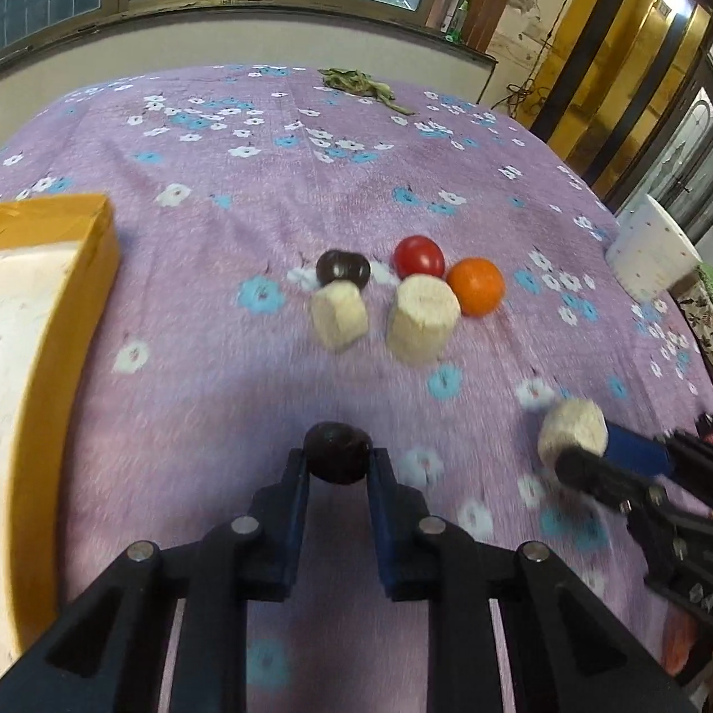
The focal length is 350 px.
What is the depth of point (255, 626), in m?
0.10
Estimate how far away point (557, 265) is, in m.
0.26
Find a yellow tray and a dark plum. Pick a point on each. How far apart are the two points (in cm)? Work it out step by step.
Yellow tray: at (61, 341), depth ≈ 10.6 cm
Dark plum: at (337, 452), depth ≈ 10.9 cm
Difference across the image ≈ 11.7 cm
Depth difference = 10.9 - 10.6 = 0.3 cm
Distance = √(difference across the image² + depth difference²) = √(11.7² + 0.3²) = 11.7 cm
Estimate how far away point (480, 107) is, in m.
0.49
